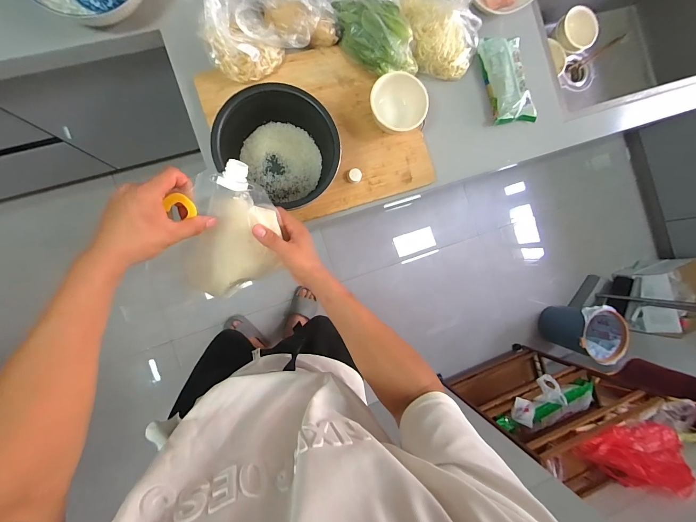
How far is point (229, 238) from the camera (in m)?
0.444
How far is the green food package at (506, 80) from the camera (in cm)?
75.1
